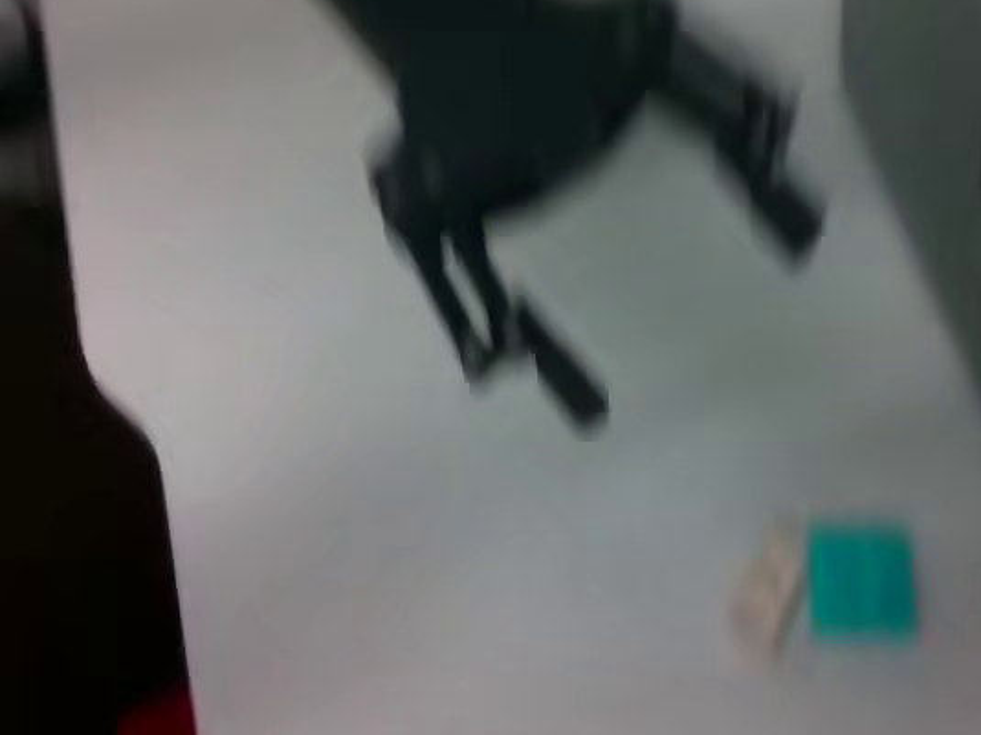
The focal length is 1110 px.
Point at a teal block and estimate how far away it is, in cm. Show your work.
Pixel: (862, 570)
Endpoints: (863, 526), (863, 640)
Size in pixels = 640 − 526 = 114 px
Real size ≈ 3.5 cm
Distance from the camera = focal length × real size / size in pixels = 1110 × 3.5 / 114 = 34.1 cm
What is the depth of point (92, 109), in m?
0.482
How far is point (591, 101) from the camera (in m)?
0.271
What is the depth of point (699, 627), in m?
0.359
